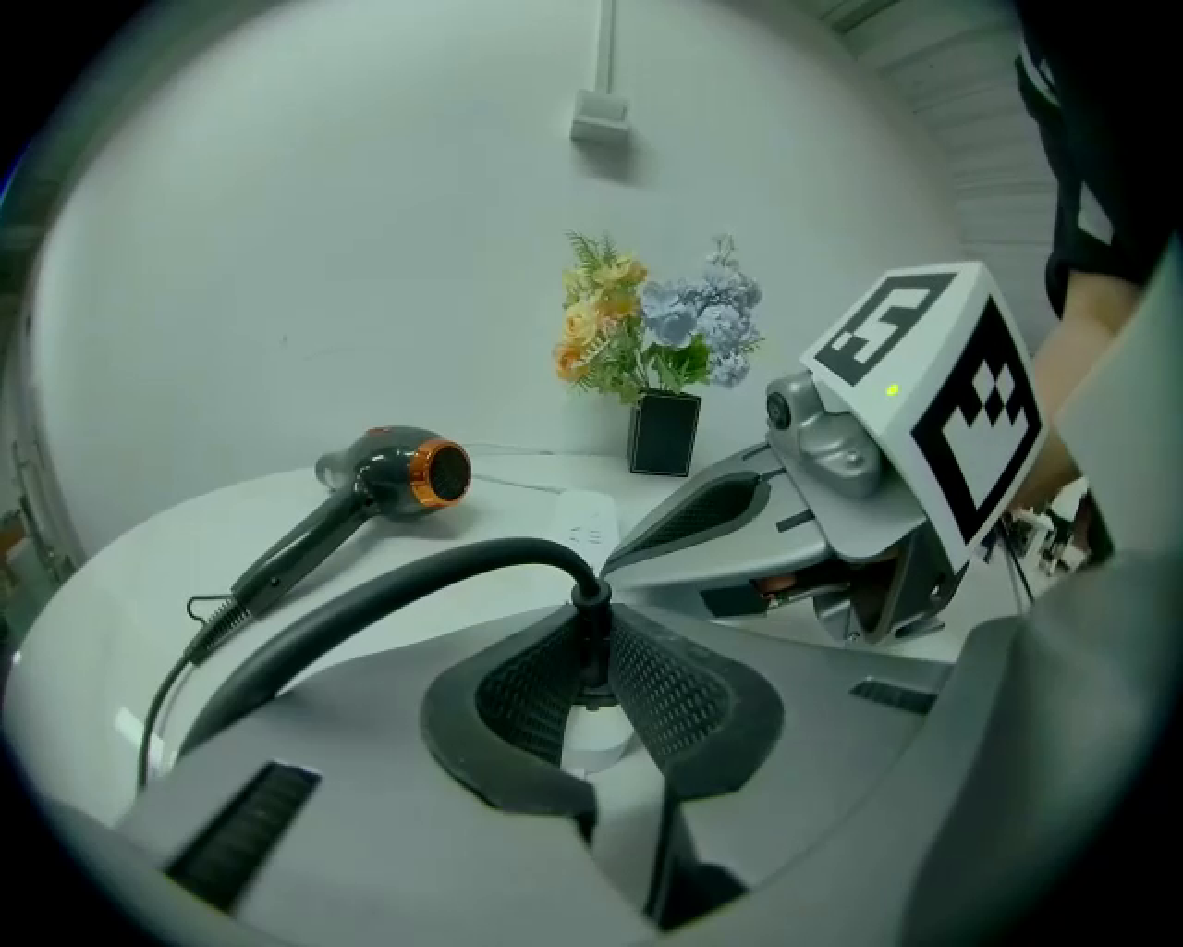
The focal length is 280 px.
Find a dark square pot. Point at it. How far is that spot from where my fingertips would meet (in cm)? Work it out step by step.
Where the fingertips would meet: pixel (612, 598), depth: about 11.0 cm
Dark square pot: pixel (662, 426), depth: about 38.6 cm
Forward = object depth - fingertip depth = 38.6 - 11.0 = 27.6 cm
Right of the fingertips: about 9.0 cm
Down from the fingertips: about -11.6 cm
Distance = sqrt(forward^2 + right^2 + down^2) = sqrt(27.6^2 + 9.0^2 + (-11.6)^2) = 31.3 cm
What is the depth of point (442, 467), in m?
0.222
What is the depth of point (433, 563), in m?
0.060
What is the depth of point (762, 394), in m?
0.541
